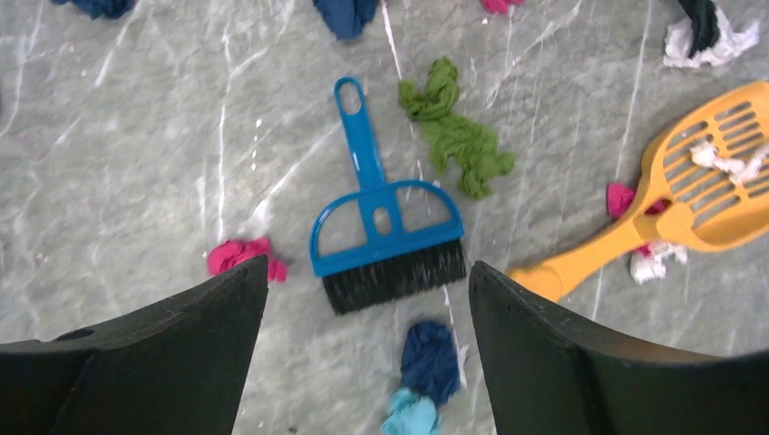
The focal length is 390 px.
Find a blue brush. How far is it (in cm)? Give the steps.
Position in the image: (407, 262)
Opposite edges: (339, 79), (402, 296)
Span in pixels = sqrt((402 - 339)^2 + (296 - 79)^2) = 226 px
Actual span: about 15.6 cm
Depth = focal length * actual span / span in pixels = 390 * 15.6 / 226 = 26.9 cm
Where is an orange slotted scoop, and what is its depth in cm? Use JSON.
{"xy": [714, 217], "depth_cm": 30.6}
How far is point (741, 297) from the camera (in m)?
0.316
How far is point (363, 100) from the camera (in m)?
0.264
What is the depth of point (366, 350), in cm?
27.9
